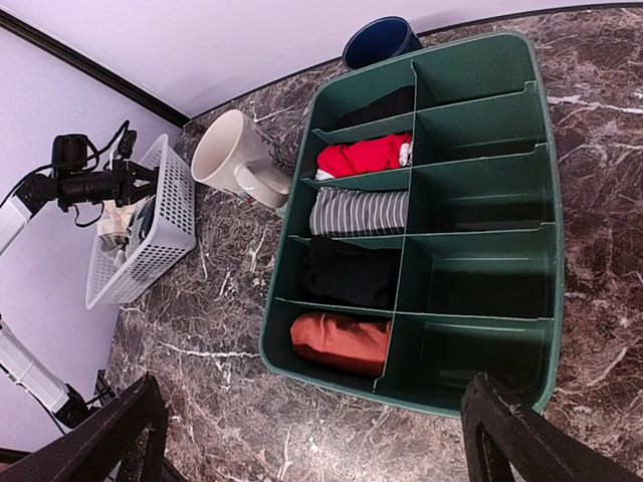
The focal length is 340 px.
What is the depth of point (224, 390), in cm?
42.3
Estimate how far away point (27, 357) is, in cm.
44.6
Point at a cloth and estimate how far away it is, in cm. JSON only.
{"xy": [345, 343], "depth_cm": 27.4}
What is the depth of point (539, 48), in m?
0.289
